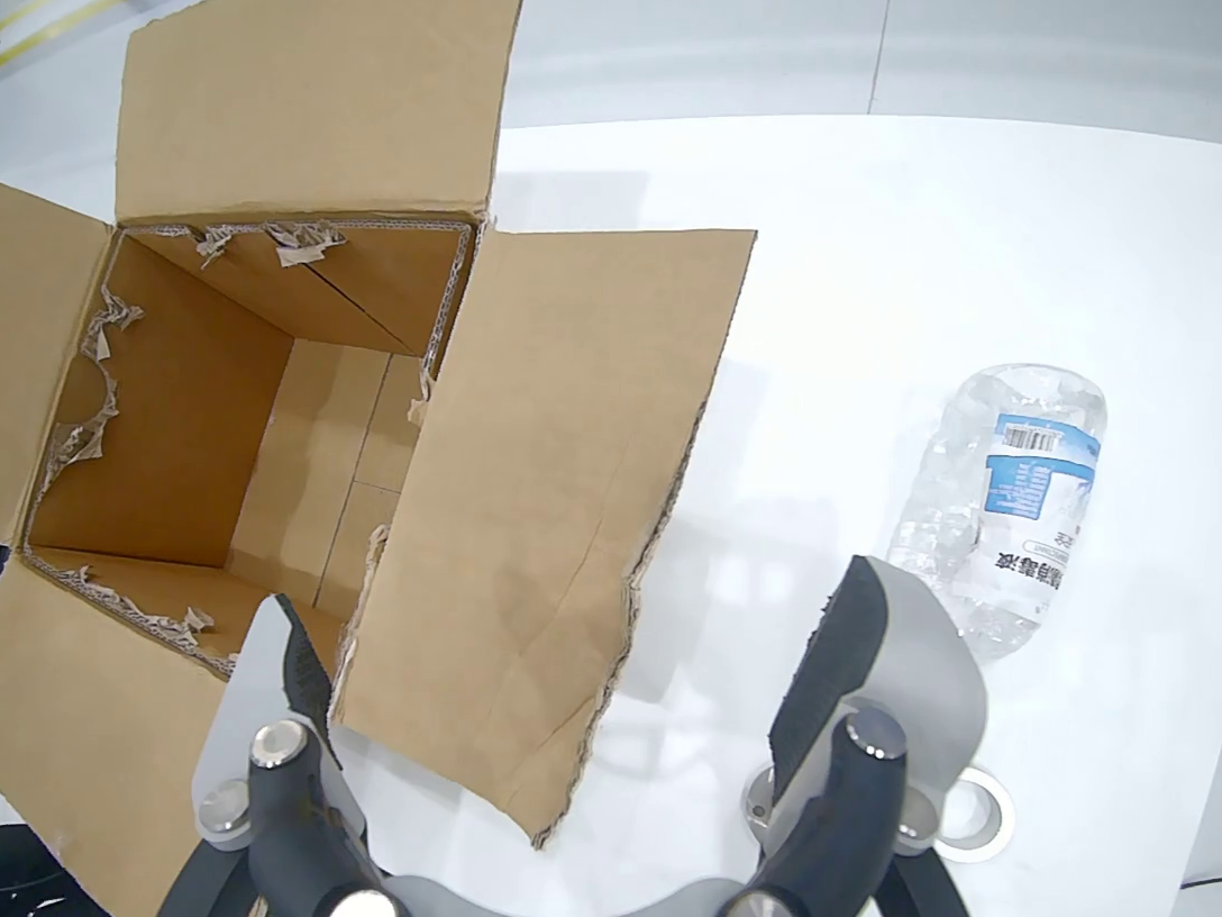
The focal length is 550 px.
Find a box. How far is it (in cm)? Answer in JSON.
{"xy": [368, 405], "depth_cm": 45.5}
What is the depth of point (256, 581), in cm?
47.0
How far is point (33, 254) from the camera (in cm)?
32.9
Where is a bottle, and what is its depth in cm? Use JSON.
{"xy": [997, 500], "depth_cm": 24.5}
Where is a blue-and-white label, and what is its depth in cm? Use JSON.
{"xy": [1042, 463], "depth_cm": 23.5}
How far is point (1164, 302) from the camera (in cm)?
28.1
